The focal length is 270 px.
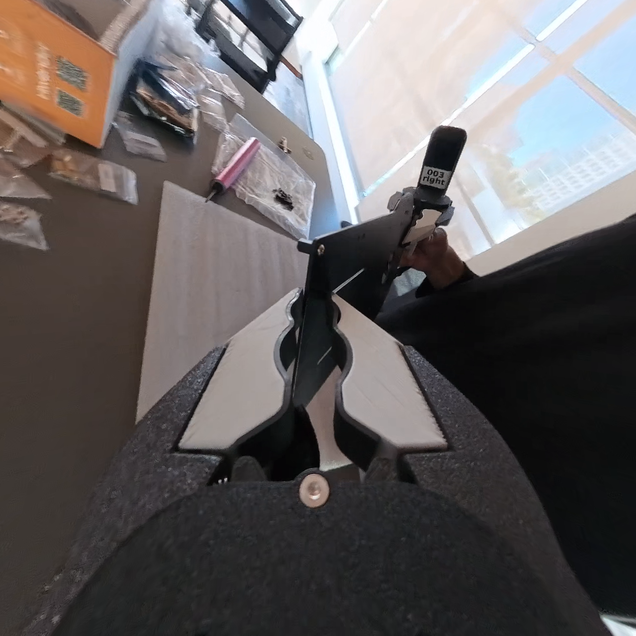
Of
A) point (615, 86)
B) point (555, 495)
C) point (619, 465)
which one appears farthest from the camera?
point (615, 86)

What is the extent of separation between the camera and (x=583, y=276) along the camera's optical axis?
289mm

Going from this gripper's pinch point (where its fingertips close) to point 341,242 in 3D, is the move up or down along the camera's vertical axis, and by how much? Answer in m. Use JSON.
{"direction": "up", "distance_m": 0.027}

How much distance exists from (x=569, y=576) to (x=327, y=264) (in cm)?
12.7

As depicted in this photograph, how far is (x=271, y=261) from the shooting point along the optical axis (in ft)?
1.178

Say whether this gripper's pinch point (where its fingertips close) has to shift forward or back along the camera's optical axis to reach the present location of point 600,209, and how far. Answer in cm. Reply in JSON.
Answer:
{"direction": "forward", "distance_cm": 111.7}

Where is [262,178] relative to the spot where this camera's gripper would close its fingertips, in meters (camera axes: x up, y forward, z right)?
(0.209, 0.276, -0.089)

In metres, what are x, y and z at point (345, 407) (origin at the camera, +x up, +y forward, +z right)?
(-0.024, 0.073, 0.008)

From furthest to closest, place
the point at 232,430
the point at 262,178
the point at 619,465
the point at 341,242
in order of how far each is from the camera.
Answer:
the point at 262,178 → the point at 619,465 → the point at 341,242 → the point at 232,430

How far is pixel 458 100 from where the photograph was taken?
216.9 centimetres

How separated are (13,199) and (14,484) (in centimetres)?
19.4

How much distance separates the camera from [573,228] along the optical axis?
1.336 meters

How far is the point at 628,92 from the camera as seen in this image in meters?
1.459

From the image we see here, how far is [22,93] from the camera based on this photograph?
21.3cm

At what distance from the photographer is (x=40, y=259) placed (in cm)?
19.3

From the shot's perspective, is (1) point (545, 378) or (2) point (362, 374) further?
(1) point (545, 378)

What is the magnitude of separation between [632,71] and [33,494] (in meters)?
2.707

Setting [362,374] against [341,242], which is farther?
[341,242]

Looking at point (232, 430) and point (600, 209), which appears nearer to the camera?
point (232, 430)

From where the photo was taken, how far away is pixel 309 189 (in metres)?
0.518

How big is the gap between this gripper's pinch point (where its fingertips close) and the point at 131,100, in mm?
360

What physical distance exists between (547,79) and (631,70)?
419mm

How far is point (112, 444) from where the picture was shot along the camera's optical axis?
7.02 inches

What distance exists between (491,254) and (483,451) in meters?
1.965

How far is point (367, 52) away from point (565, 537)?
4448mm

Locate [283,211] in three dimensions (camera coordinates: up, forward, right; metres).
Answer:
(0.170, 0.425, -0.055)

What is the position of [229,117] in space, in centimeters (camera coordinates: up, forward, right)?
(33.1, 44.0, -14.7)
